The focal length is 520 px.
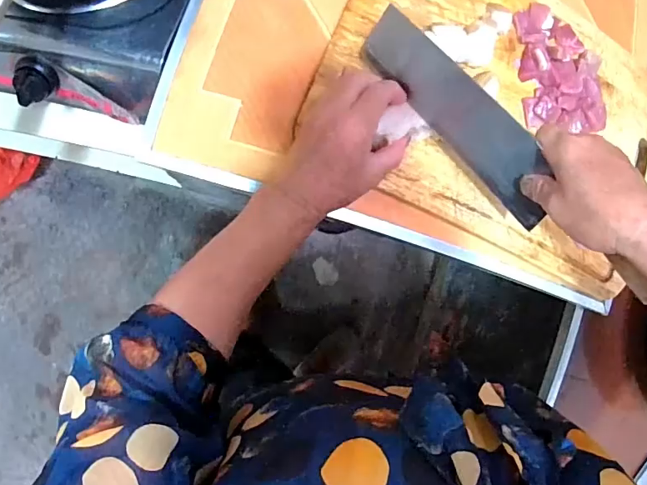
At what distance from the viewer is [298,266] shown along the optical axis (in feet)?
3.86

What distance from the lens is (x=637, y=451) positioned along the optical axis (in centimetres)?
45.3

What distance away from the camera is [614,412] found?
52.4cm

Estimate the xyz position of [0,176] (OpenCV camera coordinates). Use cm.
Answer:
(-62.6, -15.0, 86.0)

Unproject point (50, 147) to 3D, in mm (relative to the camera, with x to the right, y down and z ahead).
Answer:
(-472, -180, 800)

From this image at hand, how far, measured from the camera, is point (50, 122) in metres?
0.53

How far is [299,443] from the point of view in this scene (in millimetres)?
232

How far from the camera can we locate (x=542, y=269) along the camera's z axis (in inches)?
18.34

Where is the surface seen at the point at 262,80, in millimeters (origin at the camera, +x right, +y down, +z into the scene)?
(-52, -143, 435)

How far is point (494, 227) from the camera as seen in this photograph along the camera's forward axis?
0.45m

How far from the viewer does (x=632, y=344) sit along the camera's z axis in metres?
0.52

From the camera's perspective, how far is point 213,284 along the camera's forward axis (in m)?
0.33
